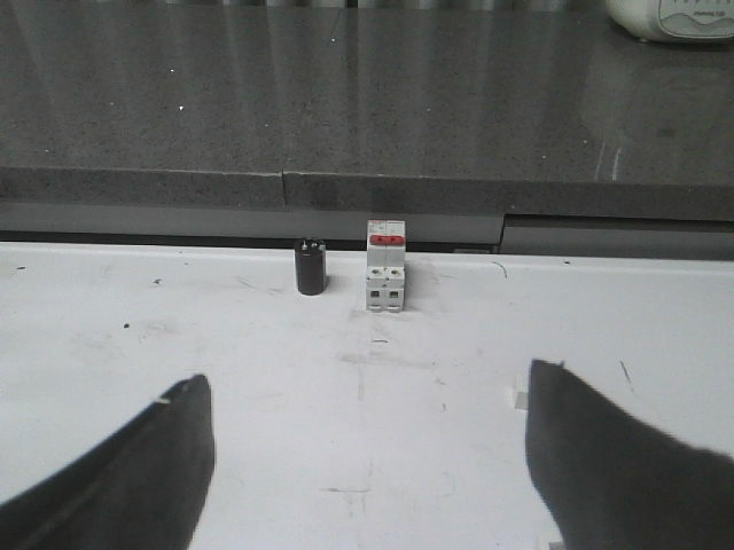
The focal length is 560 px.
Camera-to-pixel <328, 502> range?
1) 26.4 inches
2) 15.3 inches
2
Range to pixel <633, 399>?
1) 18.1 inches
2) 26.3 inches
1
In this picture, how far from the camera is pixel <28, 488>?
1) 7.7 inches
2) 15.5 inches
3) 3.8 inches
2
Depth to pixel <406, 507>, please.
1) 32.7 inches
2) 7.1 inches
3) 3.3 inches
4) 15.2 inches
4
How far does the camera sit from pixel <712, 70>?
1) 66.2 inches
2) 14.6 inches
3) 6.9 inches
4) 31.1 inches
4
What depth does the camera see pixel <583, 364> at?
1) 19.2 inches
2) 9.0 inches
1
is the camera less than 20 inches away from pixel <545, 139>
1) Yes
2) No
2
